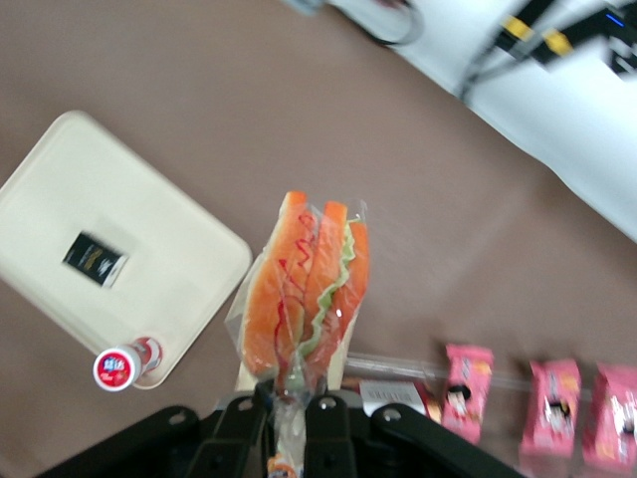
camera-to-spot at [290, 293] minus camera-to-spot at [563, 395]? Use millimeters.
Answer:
-332mm, approximately.
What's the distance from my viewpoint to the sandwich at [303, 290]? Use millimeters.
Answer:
Somewhere near 151mm.
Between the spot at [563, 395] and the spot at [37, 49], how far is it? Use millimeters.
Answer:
About 913mm, straight-line.
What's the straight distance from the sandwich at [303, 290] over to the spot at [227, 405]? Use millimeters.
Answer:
I'd say 54mm.
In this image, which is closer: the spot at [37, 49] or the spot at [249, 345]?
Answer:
the spot at [249, 345]
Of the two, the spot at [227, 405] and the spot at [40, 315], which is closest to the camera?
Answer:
It's the spot at [227, 405].
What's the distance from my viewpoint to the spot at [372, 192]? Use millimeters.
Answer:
Close to 570mm.
